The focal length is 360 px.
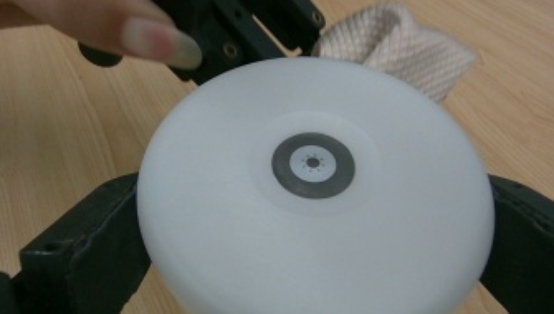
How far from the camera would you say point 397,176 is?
0.07 metres

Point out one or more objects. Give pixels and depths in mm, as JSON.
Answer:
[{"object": "cylinder", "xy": [315, 232], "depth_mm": 62}]

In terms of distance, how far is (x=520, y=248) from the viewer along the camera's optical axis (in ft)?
0.23

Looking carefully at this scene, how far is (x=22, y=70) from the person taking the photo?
0.964 ft

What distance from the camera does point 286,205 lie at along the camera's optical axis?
66 mm

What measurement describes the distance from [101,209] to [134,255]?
0.01m

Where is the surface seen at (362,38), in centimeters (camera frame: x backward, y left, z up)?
(-13.2, -3.1, 4.3)

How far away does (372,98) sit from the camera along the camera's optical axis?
0.08 metres

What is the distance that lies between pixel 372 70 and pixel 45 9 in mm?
99

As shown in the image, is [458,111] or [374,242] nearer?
[374,242]

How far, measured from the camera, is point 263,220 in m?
0.06

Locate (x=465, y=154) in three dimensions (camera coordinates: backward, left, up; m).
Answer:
(-0.074, -0.039, 0.000)

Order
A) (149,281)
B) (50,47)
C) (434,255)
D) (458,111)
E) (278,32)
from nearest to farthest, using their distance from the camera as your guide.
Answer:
(434,255) → (278,32) → (149,281) → (458,111) → (50,47)

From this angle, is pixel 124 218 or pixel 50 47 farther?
pixel 50 47

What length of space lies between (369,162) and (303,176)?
1.4cm

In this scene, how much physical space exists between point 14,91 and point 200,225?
29.4 centimetres

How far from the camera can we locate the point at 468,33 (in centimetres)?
32.9

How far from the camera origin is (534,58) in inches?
12.10
